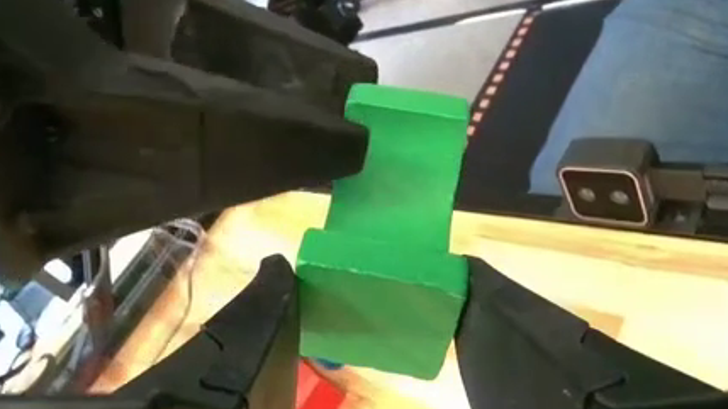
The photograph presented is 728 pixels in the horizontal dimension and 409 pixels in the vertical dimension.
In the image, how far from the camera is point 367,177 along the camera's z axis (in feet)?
0.382

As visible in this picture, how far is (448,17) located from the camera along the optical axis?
231.2cm

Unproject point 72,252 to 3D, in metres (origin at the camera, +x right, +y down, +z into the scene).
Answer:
(-0.064, 0.010, 0.116)

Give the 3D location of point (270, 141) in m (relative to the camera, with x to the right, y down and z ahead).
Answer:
(-0.019, -0.013, 0.110)

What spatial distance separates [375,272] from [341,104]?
0.063 meters

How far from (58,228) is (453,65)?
2.067 m

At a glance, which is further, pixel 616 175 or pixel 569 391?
pixel 616 175

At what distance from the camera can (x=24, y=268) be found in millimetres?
106

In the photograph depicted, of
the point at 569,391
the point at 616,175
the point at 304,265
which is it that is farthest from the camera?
the point at 616,175

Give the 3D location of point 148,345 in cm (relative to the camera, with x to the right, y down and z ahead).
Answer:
(-21.3, 13.9, 52.9)

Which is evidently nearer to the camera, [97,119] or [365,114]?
[97,119]

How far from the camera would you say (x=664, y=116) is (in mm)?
662

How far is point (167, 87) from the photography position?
0.338ft

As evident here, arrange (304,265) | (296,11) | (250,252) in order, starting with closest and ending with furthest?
(304,265) → (250,252) → (296,11)

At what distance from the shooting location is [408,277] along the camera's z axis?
0.095 m

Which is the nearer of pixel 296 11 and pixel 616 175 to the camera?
pixel 616 175

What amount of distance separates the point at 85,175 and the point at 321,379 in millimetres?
271

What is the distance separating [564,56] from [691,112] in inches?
46.08

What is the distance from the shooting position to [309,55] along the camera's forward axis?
0.459ft

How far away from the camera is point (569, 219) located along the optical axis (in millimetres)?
360

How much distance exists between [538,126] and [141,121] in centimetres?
161.4

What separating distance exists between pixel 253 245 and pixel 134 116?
1.472 feet

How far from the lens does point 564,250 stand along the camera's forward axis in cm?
35.0
